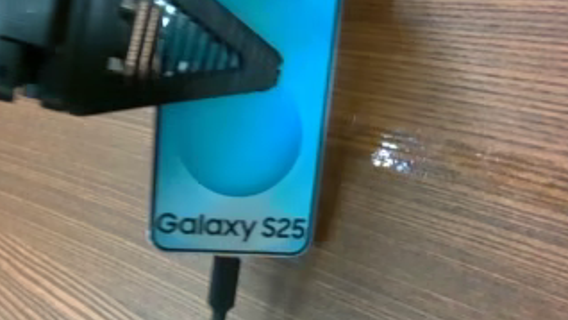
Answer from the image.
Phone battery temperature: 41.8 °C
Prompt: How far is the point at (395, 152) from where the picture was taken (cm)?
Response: 24.4 cm.

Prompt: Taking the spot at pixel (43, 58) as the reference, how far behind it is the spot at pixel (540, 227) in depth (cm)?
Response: 3.7 cm.

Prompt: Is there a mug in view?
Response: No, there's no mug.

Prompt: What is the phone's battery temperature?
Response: The phone's battery temperature is 41.8 °C.

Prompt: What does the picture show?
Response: A black gripper is over a blue-screened phone reading "Galaxy S25", with a black cable at its bottom end, on a brown wood-grain surface.

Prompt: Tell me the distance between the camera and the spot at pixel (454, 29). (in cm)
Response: 23.6 cm.

